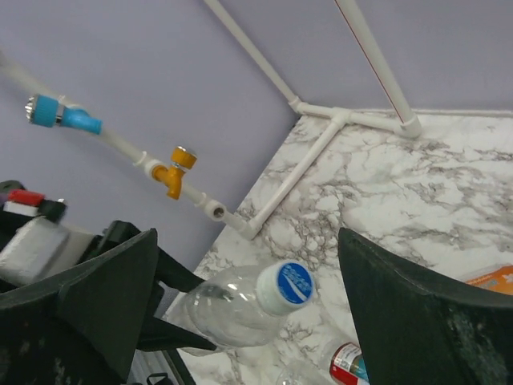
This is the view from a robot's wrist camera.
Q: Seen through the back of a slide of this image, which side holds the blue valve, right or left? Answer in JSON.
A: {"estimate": "right"}
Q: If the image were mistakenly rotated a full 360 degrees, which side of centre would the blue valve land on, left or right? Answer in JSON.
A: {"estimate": "left"}
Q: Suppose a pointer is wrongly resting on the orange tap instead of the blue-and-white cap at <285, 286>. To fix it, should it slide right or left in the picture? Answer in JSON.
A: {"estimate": "right"}
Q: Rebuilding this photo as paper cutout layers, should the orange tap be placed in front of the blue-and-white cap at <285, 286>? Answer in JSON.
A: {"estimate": "no"}
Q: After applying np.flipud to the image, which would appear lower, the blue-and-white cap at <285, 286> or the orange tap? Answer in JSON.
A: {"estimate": "the orange tap"}
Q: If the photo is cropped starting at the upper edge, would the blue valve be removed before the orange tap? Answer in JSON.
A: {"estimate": "yes"}
